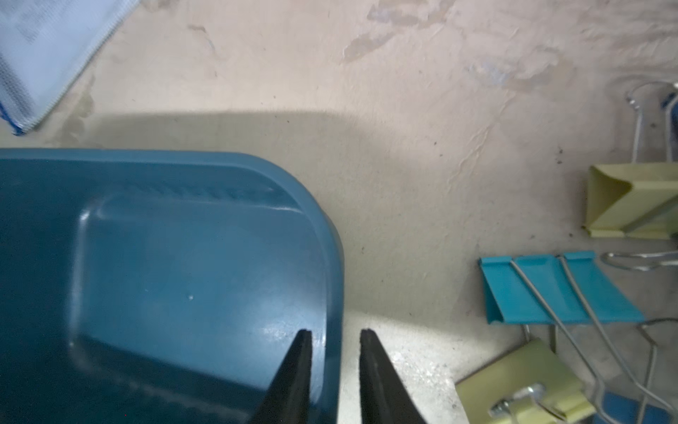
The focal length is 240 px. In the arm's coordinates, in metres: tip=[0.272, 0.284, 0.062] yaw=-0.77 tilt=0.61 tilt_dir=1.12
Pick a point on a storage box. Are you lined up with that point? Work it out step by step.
Storage box: at (165, 275)
Where the gripper would land if it went straight down: (336, 345)
Error right in the picture ≈ -0.141 m
Error up in the picture ≈ 0.014 m
Picture right, in the arm's axes = (cos(yaw), sin(yaw)) = (cos(-0.77), sin(-0.77)) = (0.718, -0.696)
Picture up, in the arm's axes = (-sin(yaw), cos(yaw)) = (0.696, 0.718)
Move = error right × picture right + error up × picture up = -0.141 × (0.718, -0.696) + 0.014 × (0.696, 0.718) = (-0.091, 0.108) m
Goal = tip + move = (0.272, 0.284) + (-0.091, 0.108) = (0.181, 0.392) m
Distance to move = √((-0.091)² + 0.108²) = 0.141 m
Lined up (within 0.02 m)? 0.141 ≥ 0.02, so no
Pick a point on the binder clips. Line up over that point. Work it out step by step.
Binder clips: at (550, 294)
Where the gripper would land if it went straight down: (336, 345)
Error right in the picture ≈ 0.096 m
Error up in the picture ≈ 0.016 m
Picture right, in the arm's axes = (cos(yaw), sin(yaw)) = (cos(-0.77), sin(-0.77)) = (0.718, -0.696)
Picture up, in the arm's axes = (-sin(yaw), cos(yaw)) = (0.696, 0.718)
Move = error right × picture right + error up × picture up = 0.096 × (0.718, -0.696) + 0.016 × (0.696, 0.718) = (0.080, -0.055) m
Goal = tip + move = (0.272, 0.284) + (0.080, -0.055) = (0.352, 0.229) m
Distance to move = √(0.080² + (-0.055)²) = 0.097 m
Lined up to begin with (within 0.02 m)? 0.097 ≥ 0.02, so no
